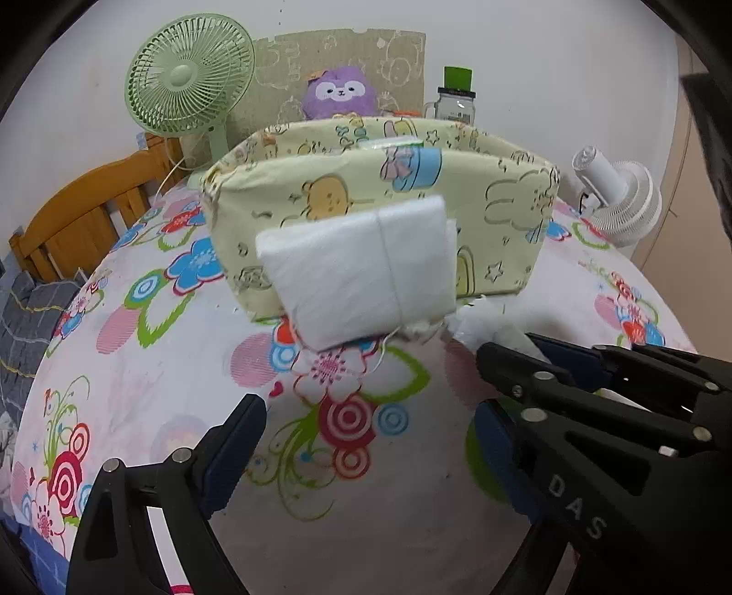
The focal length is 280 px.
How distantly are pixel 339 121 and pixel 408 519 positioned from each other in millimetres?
289

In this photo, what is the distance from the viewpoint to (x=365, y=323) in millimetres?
142

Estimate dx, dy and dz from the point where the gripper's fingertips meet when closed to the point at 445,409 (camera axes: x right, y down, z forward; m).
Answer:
(0.039, 0.010, 0.003)

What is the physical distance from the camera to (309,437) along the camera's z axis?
0.125m

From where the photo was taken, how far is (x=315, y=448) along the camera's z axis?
0.121 m

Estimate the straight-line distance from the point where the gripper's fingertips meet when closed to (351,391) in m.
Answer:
0.015

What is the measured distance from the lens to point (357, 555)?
0.087 meters

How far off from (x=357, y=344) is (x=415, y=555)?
11.7cm

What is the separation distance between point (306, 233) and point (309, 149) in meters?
0.163

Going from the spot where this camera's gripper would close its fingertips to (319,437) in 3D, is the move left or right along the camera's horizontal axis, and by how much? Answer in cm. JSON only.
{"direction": "left", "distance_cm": 2.4}

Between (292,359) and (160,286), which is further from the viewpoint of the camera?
(160,286)

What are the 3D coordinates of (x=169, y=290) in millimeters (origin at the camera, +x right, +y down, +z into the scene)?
(-177, -26, 204)

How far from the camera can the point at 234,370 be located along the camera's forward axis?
0.151m

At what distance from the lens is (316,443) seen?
12.3cm

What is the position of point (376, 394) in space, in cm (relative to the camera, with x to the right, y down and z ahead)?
(0.4, 3.8, 14.1)

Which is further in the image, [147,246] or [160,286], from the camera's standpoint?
[147,246]

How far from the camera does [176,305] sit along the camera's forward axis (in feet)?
0.622

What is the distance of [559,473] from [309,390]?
122mm

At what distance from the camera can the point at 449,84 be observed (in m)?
0.362

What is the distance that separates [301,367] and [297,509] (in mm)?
77

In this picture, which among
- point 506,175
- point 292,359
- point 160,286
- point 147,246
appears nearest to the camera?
point 506,175

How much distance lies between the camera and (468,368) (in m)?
0.150

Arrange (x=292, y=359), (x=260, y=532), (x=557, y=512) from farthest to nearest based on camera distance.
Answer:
(x=292, y=359), (x=260, y=532), (x=557, y=512)

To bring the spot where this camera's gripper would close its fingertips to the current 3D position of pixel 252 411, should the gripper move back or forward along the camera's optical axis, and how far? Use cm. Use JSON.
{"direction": "back", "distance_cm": 3.4}

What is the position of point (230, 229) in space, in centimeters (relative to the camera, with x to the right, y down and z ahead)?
(-6.6, -4.3, 11.7)

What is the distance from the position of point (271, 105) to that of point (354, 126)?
41.9 cm

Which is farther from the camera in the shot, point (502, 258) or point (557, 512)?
point (502, 258)
